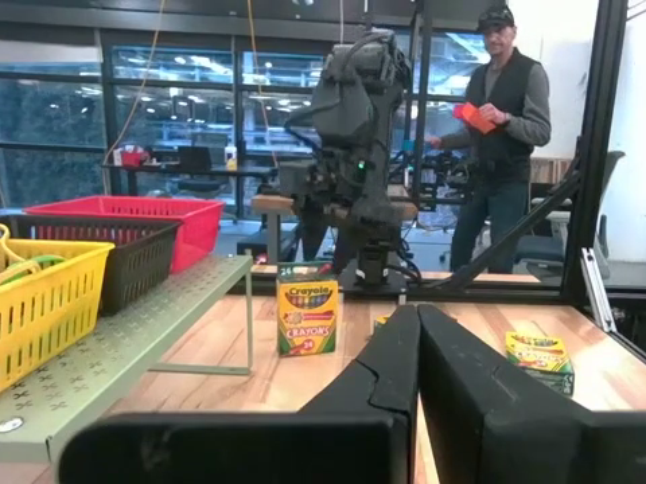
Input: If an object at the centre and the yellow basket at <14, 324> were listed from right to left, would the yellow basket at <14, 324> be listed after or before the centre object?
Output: After.
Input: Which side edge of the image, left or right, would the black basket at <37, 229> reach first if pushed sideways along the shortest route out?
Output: Left.
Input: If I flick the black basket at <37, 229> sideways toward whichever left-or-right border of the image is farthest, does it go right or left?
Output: Right.
